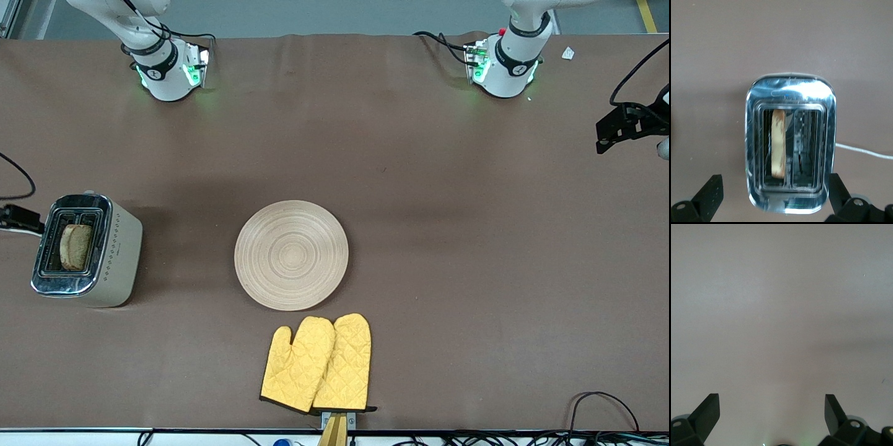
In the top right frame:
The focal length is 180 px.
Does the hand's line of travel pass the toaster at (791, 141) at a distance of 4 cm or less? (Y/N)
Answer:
Y
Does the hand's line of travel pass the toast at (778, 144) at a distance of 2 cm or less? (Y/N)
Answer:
Y
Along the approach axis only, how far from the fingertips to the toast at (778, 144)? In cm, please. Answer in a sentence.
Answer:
The forward offset of the toast at (778, 144) from the gripper's fingertips along the gripper's pointing direction is 12.1 cm.
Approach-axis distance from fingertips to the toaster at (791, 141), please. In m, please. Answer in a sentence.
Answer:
Depth-wise, along the approach, the toaster at (791, 141) lies in front of the fingers by 0.141 m.
